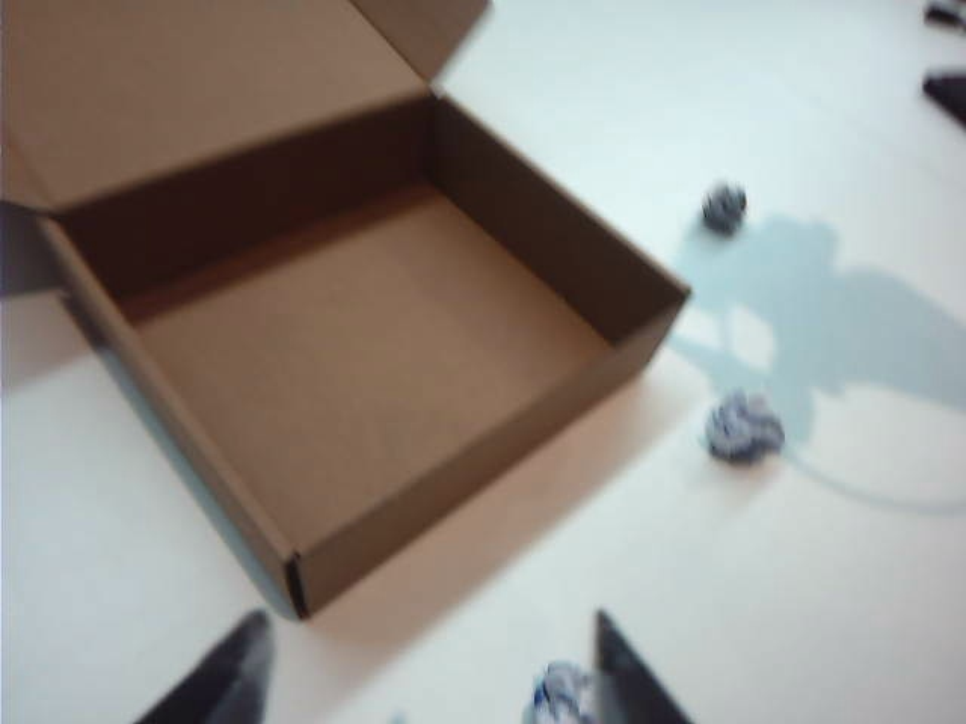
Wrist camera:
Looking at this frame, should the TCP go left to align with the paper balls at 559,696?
nope
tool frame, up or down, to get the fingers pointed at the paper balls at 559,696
Down.
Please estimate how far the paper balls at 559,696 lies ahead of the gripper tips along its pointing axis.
About 9.7 cm.
